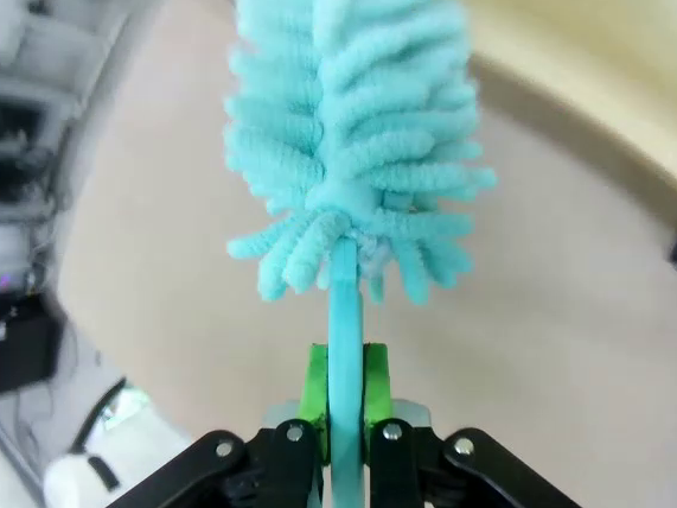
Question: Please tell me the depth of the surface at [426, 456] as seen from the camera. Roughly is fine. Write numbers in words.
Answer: four inches

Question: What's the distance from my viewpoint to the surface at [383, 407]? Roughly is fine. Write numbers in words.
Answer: five inches

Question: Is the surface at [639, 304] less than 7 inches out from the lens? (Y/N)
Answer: N

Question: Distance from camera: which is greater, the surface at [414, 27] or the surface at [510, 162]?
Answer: the surface at [510, 162]

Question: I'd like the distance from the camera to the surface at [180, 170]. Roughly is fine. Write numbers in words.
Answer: seventeen inches

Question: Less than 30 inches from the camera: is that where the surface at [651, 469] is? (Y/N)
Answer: Y

